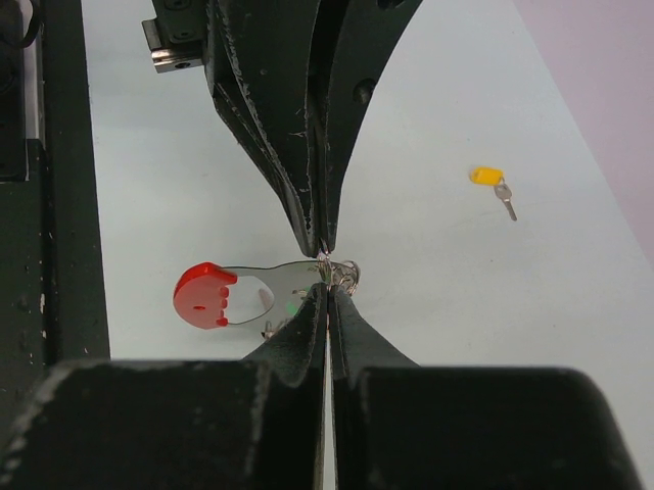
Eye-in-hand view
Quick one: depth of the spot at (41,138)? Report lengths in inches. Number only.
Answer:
14.0
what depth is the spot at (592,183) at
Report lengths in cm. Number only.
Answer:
60.8
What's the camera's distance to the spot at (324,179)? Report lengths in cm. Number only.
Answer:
14.4
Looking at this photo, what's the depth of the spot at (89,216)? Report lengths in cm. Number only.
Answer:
34.9
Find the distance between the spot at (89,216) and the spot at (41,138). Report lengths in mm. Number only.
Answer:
87
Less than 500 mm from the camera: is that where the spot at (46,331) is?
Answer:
yes
